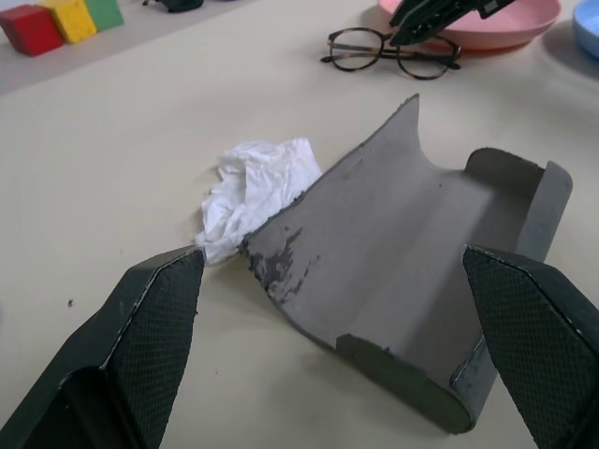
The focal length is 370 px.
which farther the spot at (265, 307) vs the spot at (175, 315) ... The spot at (265, 307)
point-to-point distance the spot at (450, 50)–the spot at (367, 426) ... 36.0cm
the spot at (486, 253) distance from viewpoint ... 9.1cm
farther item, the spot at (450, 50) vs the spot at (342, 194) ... The spot at (450, 50)
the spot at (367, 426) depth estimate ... 14.4cm
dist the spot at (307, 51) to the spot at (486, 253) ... 35.5cm
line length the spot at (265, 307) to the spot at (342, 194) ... 7.0cm
